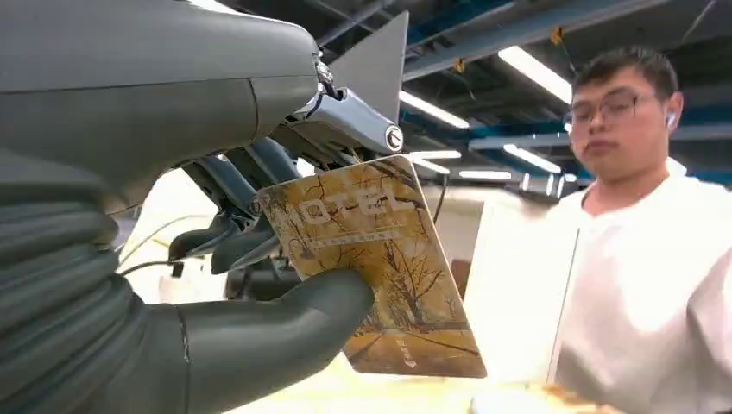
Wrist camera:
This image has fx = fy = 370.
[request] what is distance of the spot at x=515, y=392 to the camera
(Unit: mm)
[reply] Somewhere near 427 mm.
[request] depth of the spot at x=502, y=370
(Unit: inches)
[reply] Around 17.4 in.
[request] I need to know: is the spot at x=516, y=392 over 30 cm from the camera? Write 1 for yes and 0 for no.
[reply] 1
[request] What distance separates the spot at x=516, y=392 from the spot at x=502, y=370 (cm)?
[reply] That's roughly 2.7 cm.
